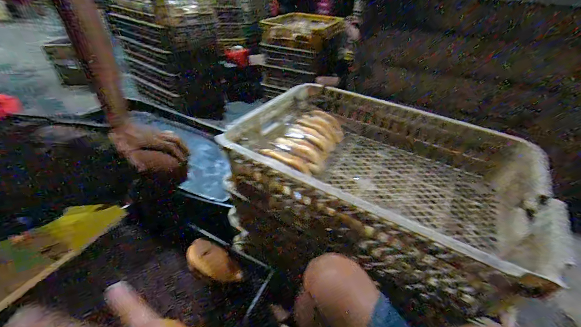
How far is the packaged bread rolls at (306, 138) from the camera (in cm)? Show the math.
Edge pixels: (321, 110), (286, 165)
Physical size ≈ 18.0 cm
Size in the image = √((321 - 286)² + (165 - 110)²) = 65 px
Focal length ≈ 260 px
Distance from the camera = focal length × physical size / size in the image = 260 × 18.0 / 65 = 72.0 cm
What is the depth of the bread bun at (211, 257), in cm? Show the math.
Edge pixels: (187, 249), (243, 279)
Physical size ≈ 14.4 cm
Size in the image = √((243 - 187)² + (279 - 249)²) = 64 px
Distance from the camera = focal length × physical size / size in the image = 260 × 14.4 / 64 = 58.5 cm
